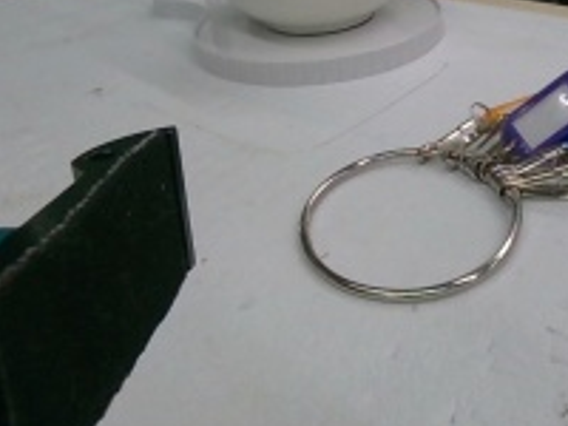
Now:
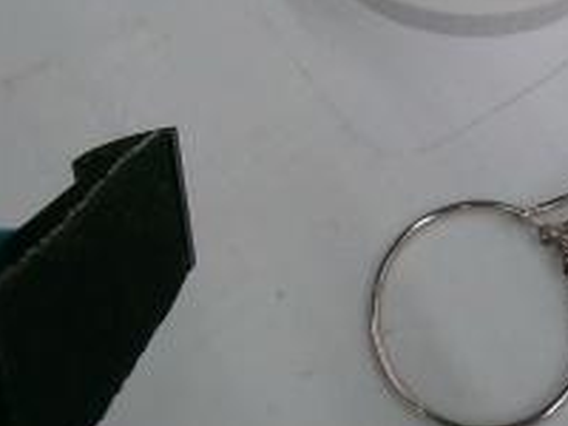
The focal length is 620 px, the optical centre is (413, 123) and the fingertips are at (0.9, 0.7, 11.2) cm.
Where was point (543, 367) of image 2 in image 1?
[482, 239]
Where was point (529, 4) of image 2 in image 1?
[387, 44]
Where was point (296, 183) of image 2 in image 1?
[204, 187]
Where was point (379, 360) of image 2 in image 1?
[328, 271]
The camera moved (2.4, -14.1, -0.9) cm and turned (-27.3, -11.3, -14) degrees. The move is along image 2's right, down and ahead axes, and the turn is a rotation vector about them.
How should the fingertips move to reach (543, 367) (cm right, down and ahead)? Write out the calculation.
In image 1: (482, 239)
Lens distortion: small
Corrected for the turn = (482, 239) rotated by (27.3, 11.3, 14) degrees = (619, -32)
Parallax in y = -32 - 367 = -399 px
Pixels from centre = -32 - 123 = -155 px
Depth = (focal length * move down - pixels from centre * move ahead) / parallax = (620 * (-14.1) - (-155) * (-0.9)) / (-399) = (-8742 - 139.5) / (-399) = -8881.5 / (-399) = 22.3 cm
Right of the camera = (x - centre x) * depth / focal length = (543 - 413) * 22.3 / 620 = 4.7 cm
Down from the camera = (y - centre y) * depth / focal length = (367 - 123) * 22.3 / 620 = 8.8 cm
From the fingertips = (right, down, depth) - fingertips = (4.7, 8.8, 22.3) - (0.9, 0.7, 11.2) = (3.8, 8.1, 11.1) cm
Between the fingers? no
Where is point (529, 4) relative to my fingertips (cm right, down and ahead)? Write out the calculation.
In image 1: (387, 44)
Lens distortion: small
Corrected for the turn = (387, 44) rotated by (27.3, 11.3, 14) degrees = (586, -294)
Parallax in y = -294 - 4 = -298 px
Pixels from centre = -294 - 123 = -417 px
Depth = (focal length * move down - pixels from centre * move ahead) / parallax = (620 * (-14.1) - (-417) * (-0.9)) / (-298) = (-8742 - 375.3) / (-298) = -9117.3 / (-298) = 30.6 cm
Right of the camera = (x - centre x) * depth / focal length = (529 - 413) * 30.6 / 620 = 5.7 cm
Down from the camera = (y - centre y) * depth / focal length = (4 - 123) * 30.6 / 620 = -5.9 cm
From the fingertips = (right, down, depth) - fingertips = (5.7, -5.9, 30.6) - (0.9, 0.7, 11.2) = (4.8, -6.6, 19.4) cm
Between the fingers? no
